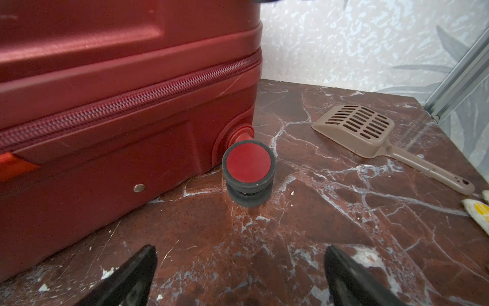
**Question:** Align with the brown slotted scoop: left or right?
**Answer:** Right

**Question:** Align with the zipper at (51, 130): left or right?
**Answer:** Left

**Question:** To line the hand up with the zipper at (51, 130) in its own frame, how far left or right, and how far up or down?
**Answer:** Left: 9.6 cm / up: 5.9 cm

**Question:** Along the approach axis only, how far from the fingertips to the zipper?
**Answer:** 1.9 cm

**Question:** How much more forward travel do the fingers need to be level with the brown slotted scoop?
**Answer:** 18.6 cm

